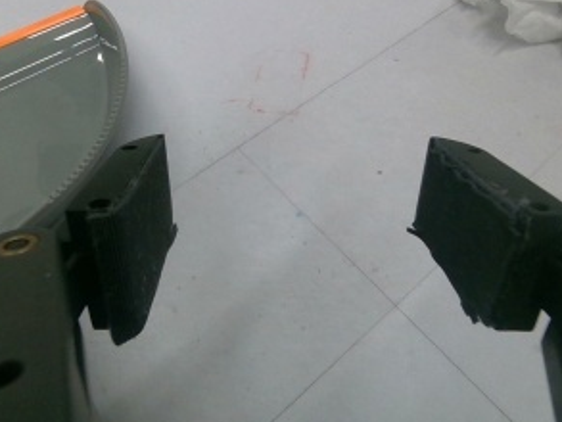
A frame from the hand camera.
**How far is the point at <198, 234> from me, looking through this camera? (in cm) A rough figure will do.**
16 centimetres

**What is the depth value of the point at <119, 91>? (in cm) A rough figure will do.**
18 centimetres

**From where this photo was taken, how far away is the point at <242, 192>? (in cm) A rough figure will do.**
17 centimetres

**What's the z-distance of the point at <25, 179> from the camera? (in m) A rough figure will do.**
0.18 metres

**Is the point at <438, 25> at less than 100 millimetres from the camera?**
no

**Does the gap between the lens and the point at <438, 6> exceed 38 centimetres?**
no

